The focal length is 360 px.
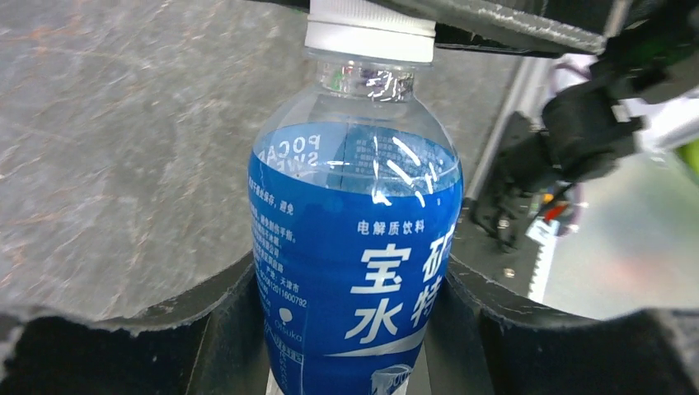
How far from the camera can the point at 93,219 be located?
0.860 ft

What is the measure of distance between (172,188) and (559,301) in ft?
1.384

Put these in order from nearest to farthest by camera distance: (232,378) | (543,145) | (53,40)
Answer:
(232,378), (53,40), (543,145)

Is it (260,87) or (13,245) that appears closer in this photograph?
(13,245)

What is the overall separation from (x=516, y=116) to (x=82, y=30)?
19.35 inches

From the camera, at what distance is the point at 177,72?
0.329 meters

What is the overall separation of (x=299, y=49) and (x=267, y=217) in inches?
14.06

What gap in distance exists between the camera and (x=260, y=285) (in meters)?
0.094

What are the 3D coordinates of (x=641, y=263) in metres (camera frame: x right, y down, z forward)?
(0.399, 0.091, 0.491)

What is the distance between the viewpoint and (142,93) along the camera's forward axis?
0.310 meters

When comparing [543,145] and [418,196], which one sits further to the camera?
[543,145]

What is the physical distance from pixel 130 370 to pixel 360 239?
4.5 centimetres

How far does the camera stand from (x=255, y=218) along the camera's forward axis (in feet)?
0.290

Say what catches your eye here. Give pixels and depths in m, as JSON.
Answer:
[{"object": "blue-labelled Pocari Sweat bottle", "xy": [354, 271], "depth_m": 0.078}]

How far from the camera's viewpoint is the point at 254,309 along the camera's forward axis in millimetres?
99

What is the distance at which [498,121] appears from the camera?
0.480 m

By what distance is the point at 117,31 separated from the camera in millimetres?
321

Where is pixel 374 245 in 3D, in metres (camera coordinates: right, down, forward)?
(0.004, 0.010, 0.076)
